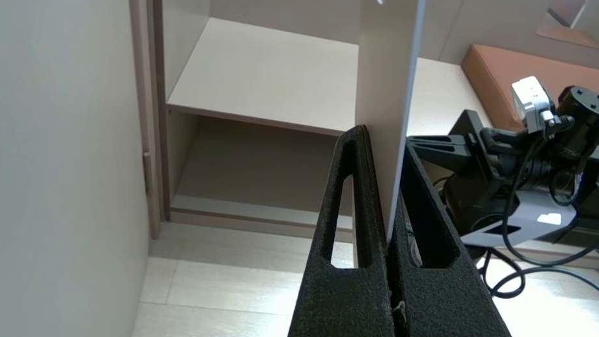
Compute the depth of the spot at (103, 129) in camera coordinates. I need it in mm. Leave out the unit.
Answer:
667
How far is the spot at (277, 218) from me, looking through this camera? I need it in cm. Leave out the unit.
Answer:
116.8
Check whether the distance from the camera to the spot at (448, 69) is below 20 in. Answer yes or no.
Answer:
No.
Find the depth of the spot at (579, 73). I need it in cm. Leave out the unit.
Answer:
120.2
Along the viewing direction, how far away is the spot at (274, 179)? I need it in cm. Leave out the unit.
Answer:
126.9
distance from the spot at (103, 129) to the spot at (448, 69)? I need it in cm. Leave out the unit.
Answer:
95.4
